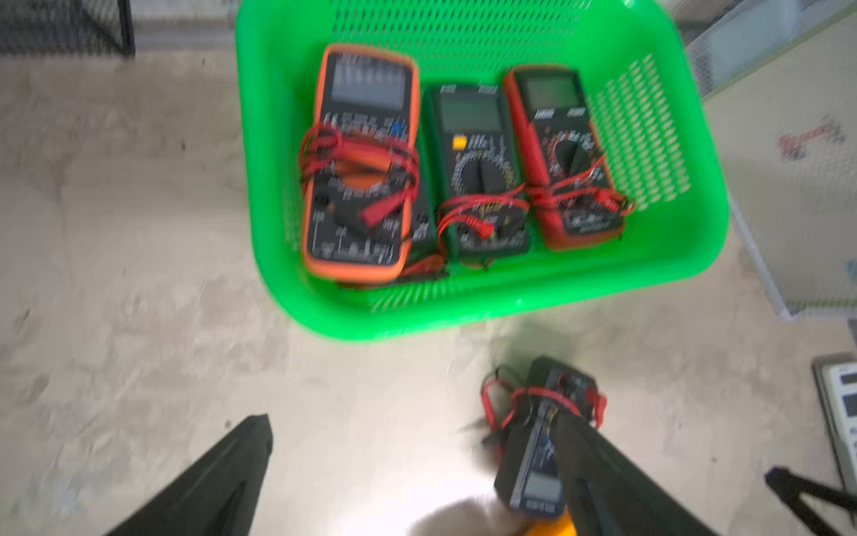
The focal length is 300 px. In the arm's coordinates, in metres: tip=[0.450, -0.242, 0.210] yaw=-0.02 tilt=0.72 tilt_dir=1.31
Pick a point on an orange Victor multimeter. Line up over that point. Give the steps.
Orange Victor multimeter: at (358, 153)
Going straight down, the gripper lands at: (376, 369)
Gap right in the picture ≈ -0.023 m
Gap up in the picture ≈ 0.142 m
Picture right, in the arm's axes = (cos(yaw), sin(yaw)) = (cos(-0.02), sin(-0.02)) = (1.000, -0.020)
Picture up, in the arm's axes = (-sin(yaw), cos(yaw)) = (0.020, 1.000)
Move = gap right × picture right + gap up × picture up = -0.023 × (1.000, -0.020) + 0.142 × (0.020, 1.000) = (-0.020, 0.142) m
Target = tip + move = (0.450, -0.242) + (-0.020, 0.142) = (0.430, -0.100) m
Length of the move = √((-0.020)² + 0.142²) = 0.143 m
Already lined up (within 0.02 m)? 0.143 ≥ 0.02, so no
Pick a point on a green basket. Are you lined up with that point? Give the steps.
Green basket: at (465, 39)
Going straight down, the gripper lands at: (376, 369)
Gap right in the picture ≈ 0.070 m
Gap up in the picture ≈ 0.279 m
Picture right, in the arm's axes = (cos(yaw), sin(yaw)) = (cos(-0.02), sin(-0.02)) = (1.000, -0.020)
Picture up, in the arm's axes = (-sin(yaw), cos(yaw)) = (0.020, 1.000)
Move = gap right × picture right + gap up × picture up = 0.070 × (1.000, -0.020) + 0.279 × (0.020, 1.000) = (0.076, 0.278) m
Target = tip + move = (0.450, -0.242) + (0.076, 0.278) = (0.526, 0.036) m
Length of the move = √(0.076² + 0.278²) = 0.288 m
Lined up (within 0.02 m)? 0.288 ≥ 0.02, so no
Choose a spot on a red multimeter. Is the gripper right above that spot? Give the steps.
Red multimeter: at (578, 203)
Going straight down, the gripper lands at: (376, 369)
Gap right in the picture ≈ 0.183 m
Gap up in the picture ≈ 0.141 m
Picture right, in the arm's axes = (cos(yaw), sin(yaw)) = (cos(-0.02), sin(-0.02)) = (1.000, -0.020)
Picture up, in the arm's axes = (-sin(yaw), cos(yaw)) = (0.020, 1.000)
Move = gap right × picture right + gap up × picture up = 0.183 × (1.000, -0.020) + 0.141 × (0.020, 1.000) = (0.186, 0.137) m
Target = tip + move = (0.450, -0.242) + (0.186, 0.137) = (0.636, -0.105) m
Length of the move = √(0.186² + 0.137²) = 0.231 m
Lined up (within 0.02 m)? 0.231 ≥ 0.02, so no
